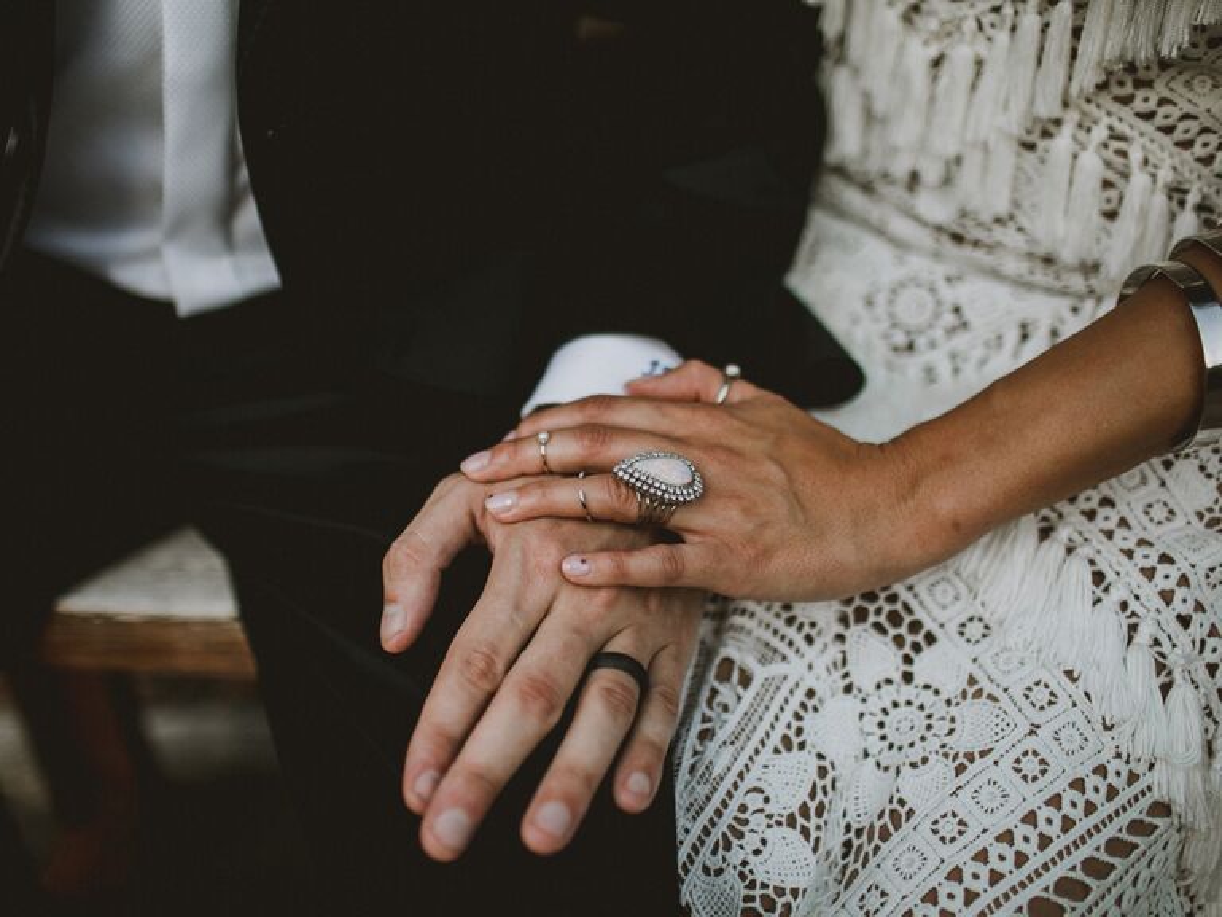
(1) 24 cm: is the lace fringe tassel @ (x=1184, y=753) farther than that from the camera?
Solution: Yes
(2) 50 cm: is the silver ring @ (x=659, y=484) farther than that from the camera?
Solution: No
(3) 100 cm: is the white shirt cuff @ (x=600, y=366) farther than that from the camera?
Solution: No
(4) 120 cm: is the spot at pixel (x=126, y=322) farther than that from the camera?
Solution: No
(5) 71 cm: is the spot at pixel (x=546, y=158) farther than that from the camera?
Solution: No
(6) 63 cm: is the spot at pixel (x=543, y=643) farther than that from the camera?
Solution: No
